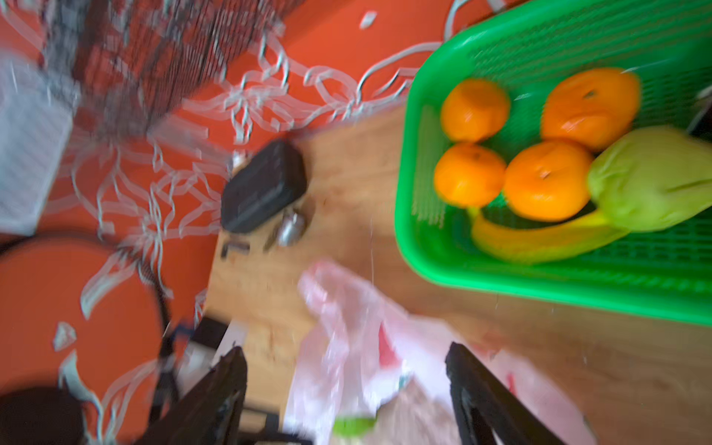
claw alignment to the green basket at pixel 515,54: right 7 inches, up 5 inches
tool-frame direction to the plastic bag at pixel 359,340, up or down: down
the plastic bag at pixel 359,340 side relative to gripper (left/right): right
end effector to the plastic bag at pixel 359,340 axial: 5 inches
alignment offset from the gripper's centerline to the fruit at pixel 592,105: right 9 inches, up 3 inches
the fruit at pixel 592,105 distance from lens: 9 inches
